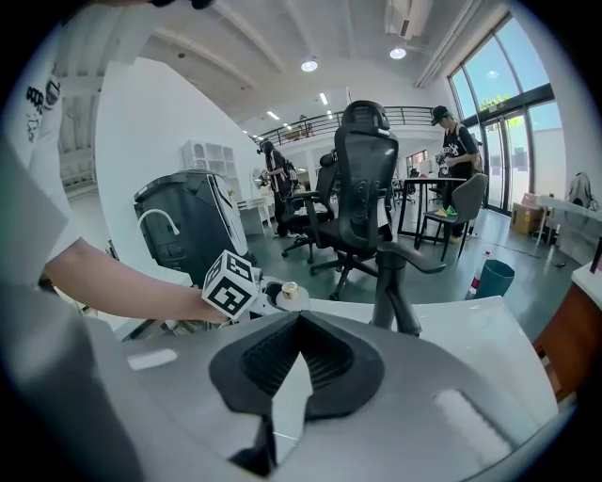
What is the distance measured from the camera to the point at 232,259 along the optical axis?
0.222 meters

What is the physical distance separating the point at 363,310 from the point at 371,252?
56.9cm

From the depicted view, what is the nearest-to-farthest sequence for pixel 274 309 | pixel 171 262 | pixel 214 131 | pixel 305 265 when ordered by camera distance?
pixel 274 309 → pixel 171 262 → pixel 305 265 → pixel 214 131

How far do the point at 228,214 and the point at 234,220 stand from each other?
10.5cm

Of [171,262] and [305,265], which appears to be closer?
[171,262]

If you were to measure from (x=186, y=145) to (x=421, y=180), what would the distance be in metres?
2.889

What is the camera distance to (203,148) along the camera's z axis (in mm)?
1634

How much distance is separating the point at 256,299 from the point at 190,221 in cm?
80.8

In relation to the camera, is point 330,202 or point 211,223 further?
point 330,202

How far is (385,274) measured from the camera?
175 mm

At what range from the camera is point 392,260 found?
165mm

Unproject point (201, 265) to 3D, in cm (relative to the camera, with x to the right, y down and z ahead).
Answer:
(-63.2, 15.4, 77.9)

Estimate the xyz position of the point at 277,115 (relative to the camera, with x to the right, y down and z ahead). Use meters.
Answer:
(-0.857, -4.534, 4.045)

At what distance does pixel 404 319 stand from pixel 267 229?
9.402 ft

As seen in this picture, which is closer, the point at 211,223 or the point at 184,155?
the point at 211,223

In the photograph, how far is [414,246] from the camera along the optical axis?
4.140ft

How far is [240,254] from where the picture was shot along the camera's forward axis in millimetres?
1123

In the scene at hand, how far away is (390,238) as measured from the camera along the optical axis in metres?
0.777

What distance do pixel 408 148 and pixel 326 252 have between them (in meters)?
5.216

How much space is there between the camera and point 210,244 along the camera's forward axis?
33.08 inches

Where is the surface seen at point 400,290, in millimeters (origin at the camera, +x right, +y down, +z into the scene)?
(134, 67, 164)

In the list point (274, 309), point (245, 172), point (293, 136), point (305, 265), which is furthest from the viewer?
point (293, 136)

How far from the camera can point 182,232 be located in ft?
2.284
